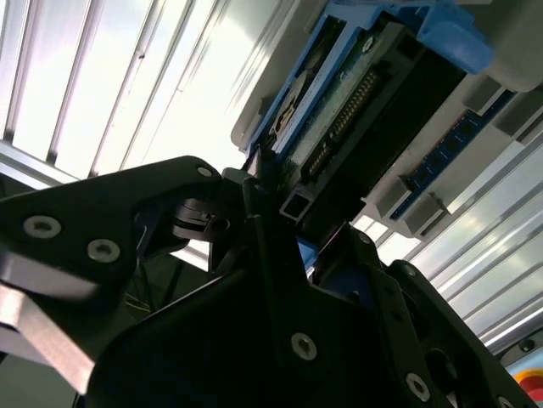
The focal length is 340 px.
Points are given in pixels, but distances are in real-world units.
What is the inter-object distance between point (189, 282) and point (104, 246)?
1.461 metres

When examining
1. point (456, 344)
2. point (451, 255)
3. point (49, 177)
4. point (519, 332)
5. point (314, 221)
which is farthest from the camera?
point (519, 332)

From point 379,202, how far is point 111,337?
0.280 m

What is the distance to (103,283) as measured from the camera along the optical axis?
64mm

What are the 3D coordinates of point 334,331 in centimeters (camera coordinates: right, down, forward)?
(1.6, 3.2, 8.2)

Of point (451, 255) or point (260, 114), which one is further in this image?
point (451, 255)

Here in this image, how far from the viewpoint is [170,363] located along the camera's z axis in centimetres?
6.0

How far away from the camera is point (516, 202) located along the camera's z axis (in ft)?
1.041

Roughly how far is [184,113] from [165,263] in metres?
1.258

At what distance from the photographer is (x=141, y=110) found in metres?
0.290

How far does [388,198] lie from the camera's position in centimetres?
30.6

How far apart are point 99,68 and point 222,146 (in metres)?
0.118

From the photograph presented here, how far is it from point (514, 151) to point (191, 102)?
0.932 ft

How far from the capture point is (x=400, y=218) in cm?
31.8

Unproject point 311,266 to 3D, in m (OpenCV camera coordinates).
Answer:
(0.016, 0.025, 0.131)

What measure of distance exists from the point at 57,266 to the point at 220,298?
34 mm

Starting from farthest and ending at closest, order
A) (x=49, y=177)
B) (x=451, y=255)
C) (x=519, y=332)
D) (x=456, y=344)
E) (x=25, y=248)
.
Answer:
(x=519, y=332) → (x=451, y=255) → (x=49, y=177) → (x=456, y=344) → (x=25, y=248)

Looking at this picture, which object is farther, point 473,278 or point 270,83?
point 473,278

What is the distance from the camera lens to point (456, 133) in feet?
0.878

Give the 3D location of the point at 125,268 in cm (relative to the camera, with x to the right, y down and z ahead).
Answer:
(-3.0, 1.4, 6.9)

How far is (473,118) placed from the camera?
25.8 centimetres

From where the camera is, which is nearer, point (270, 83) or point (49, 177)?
point (270, 83)

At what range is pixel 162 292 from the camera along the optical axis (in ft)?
4.600
